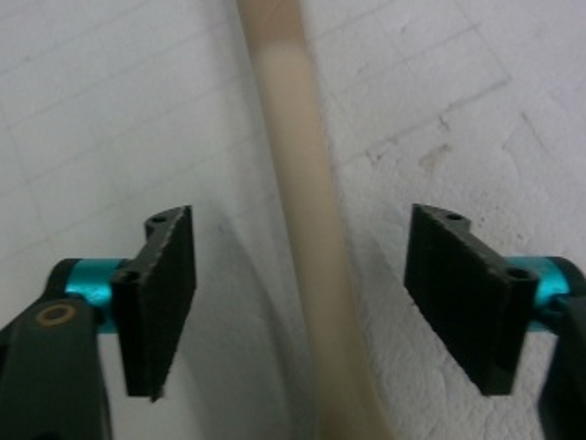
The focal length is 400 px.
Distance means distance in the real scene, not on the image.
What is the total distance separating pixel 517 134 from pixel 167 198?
0.10m

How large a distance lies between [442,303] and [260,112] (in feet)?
0.24

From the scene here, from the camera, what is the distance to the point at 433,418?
104 millimetres

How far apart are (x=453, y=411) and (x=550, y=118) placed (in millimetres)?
86

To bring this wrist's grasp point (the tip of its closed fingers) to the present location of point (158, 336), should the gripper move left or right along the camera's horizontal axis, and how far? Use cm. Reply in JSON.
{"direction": "left", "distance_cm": 2.4}

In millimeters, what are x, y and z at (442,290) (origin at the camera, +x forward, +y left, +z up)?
(80, -29, -14)

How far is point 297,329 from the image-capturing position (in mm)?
108

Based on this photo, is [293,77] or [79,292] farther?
[293,77]

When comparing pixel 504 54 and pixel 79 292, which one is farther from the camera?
pixel 504 54

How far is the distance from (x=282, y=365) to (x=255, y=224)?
0.04 m

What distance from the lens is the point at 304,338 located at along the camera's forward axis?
4.23 inches

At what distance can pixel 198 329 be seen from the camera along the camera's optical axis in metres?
0.11

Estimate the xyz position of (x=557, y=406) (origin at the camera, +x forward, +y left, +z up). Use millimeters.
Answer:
(64, -40, -28)

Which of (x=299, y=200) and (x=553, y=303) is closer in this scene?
(x=553, y=303)

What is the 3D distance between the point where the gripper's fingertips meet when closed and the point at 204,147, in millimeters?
38

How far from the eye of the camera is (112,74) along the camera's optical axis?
122 mm

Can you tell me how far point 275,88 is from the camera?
0.384 feet

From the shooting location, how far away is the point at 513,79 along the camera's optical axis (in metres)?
0.12

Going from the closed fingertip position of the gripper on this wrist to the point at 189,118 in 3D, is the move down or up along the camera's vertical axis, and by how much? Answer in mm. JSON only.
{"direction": "up", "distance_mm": 37}

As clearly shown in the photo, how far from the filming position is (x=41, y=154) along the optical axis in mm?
117

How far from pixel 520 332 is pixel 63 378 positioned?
68 millimetres

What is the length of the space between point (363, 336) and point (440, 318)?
0.03 meters

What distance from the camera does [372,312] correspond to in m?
0.11

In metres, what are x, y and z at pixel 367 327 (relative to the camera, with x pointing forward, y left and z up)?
(0.108, -0.019, -0.029)

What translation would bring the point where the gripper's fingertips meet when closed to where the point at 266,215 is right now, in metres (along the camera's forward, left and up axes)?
(0.001, 0.007, 0.008)
